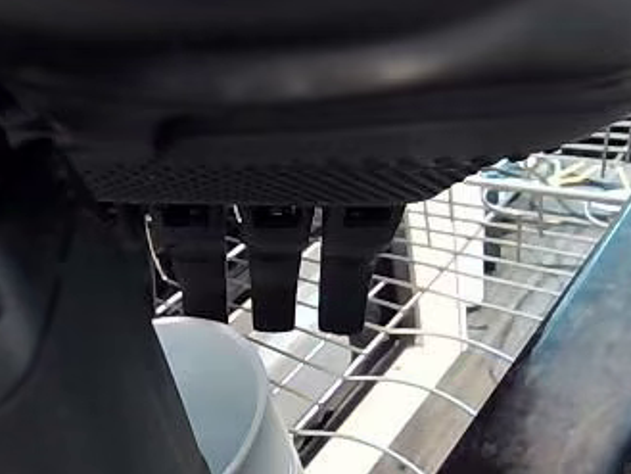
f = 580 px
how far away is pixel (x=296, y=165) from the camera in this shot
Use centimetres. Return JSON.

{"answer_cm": 7.5}

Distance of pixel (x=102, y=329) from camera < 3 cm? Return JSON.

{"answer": false}

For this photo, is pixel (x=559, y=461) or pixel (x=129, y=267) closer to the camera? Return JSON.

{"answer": "pixel (x=129, y=267)"}

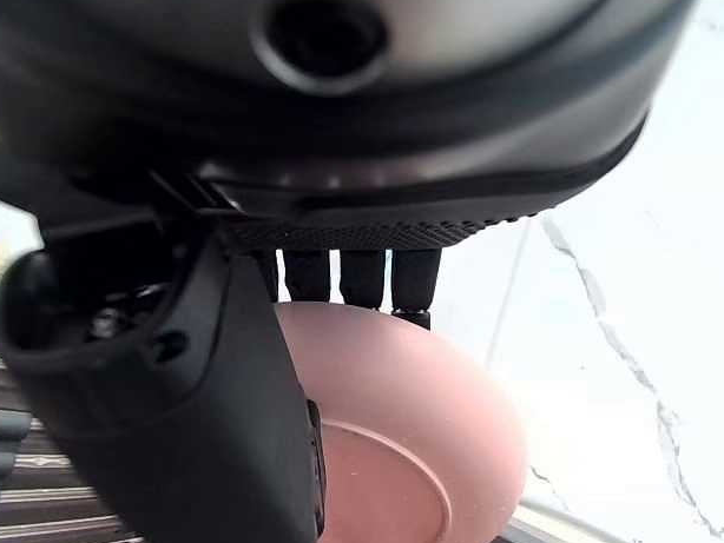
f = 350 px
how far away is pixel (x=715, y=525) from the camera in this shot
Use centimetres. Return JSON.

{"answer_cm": 29.2}

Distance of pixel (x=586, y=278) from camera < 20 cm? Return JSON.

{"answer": false}

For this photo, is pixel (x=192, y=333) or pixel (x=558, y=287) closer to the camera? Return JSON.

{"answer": "pixel (x=192, y=333)"}

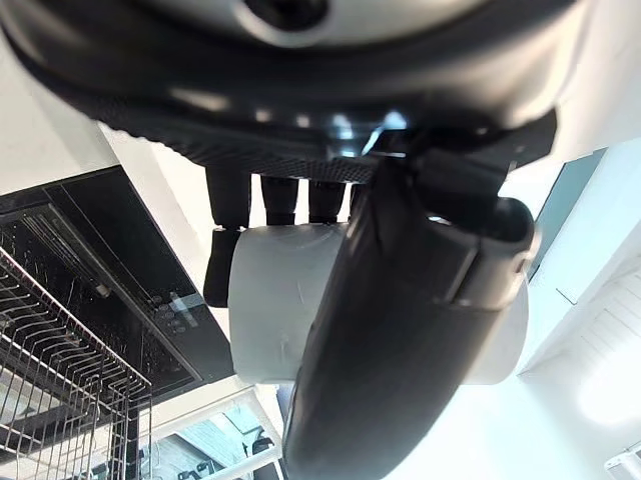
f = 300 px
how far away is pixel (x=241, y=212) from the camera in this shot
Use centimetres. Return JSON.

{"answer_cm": 13.3}

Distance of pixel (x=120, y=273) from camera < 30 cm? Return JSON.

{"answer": false}

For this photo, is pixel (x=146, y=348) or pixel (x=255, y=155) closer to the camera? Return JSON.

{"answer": "pixel (x=255, y=155)"}

